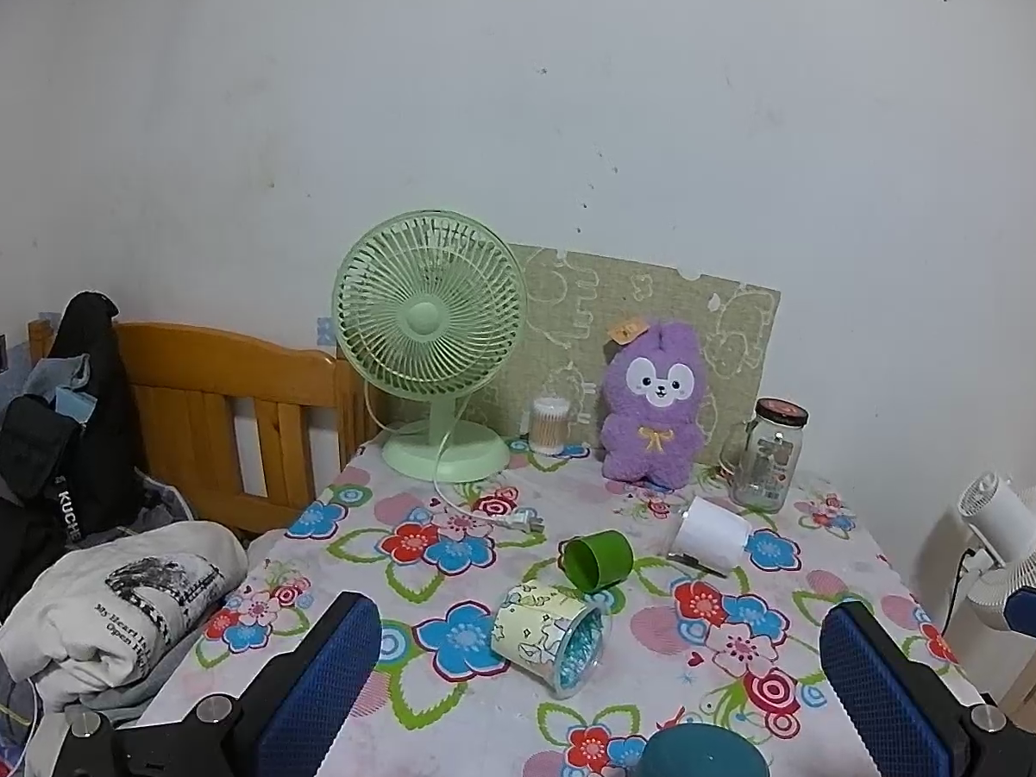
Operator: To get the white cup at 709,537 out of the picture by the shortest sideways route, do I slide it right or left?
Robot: right
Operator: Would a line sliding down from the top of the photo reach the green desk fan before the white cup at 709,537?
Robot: yes
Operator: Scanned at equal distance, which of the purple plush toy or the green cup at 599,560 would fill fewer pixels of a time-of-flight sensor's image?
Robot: the green cup
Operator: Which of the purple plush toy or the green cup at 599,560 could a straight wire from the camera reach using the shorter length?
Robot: the green cup
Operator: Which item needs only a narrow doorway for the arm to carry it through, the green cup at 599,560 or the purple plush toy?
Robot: the green cup
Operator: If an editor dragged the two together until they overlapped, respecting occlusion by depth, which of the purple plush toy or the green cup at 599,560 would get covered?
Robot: the purple plush toy
